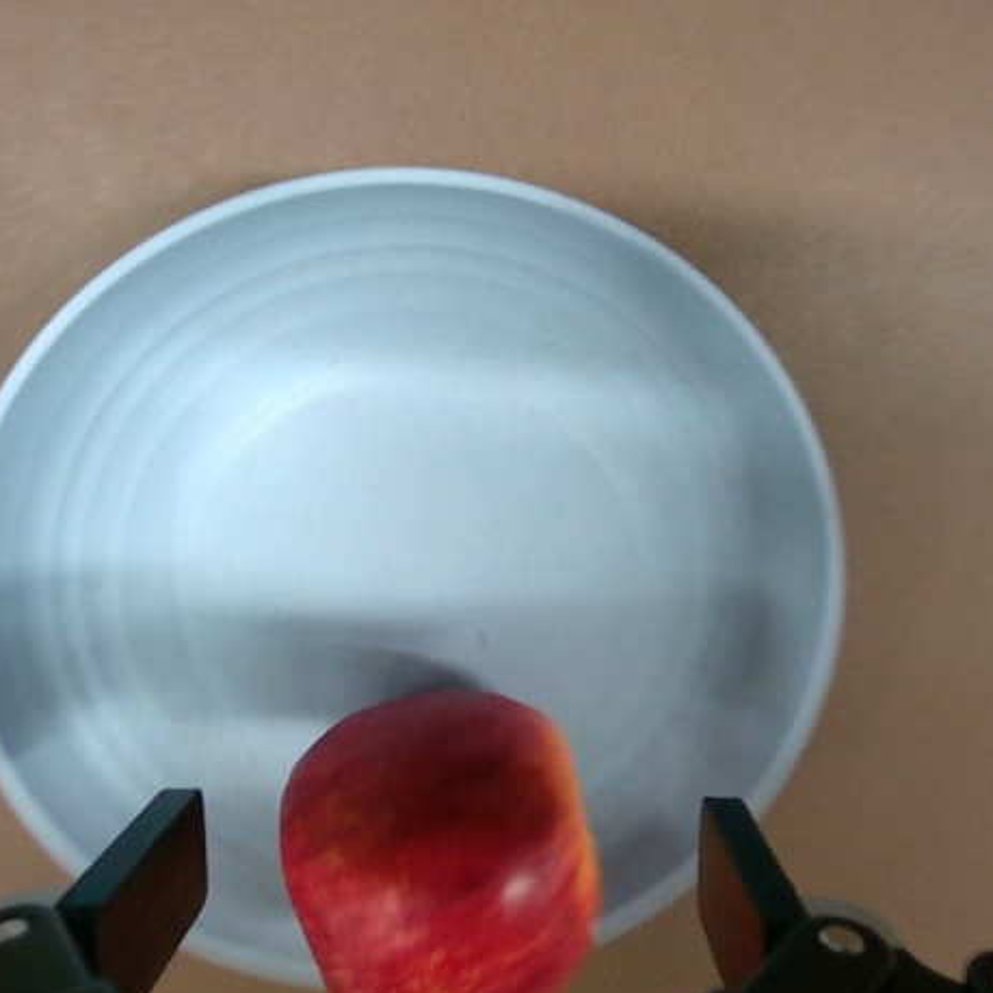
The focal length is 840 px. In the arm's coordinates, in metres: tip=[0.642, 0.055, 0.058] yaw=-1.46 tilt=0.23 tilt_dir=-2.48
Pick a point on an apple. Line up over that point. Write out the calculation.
Apple: pixel (435, 838)
Where the gripper would land: (454, 845)
Error right in the image ~ -0.004 m
Error up in the image ~ 0.004 m
Image right, in the arm's axes = (cos(yaw), sin(yaw)) = (cos(-1.46), sin(-1.46)) = (0.111, -0.994)
Image up, in the arm's axes = (-sin(yaw), cos(yaw)) = (0.994, 0.111)
Move = error right * image right + error up * image up = -0.004 * (0.111, -0.994) + 0.004 * (0.994, 0.111) = (0.004, 0.004) m
Goal = tip + move = (0.642, 0.055) + (0.004, 0.004) = (0.646, 0.059) m
Length of the move = sqrt(0.004**2 + 0.004**2) = 0.006 m
Lined up to begin with (within 0.02 m)? 0.006 < 0.02, so yes
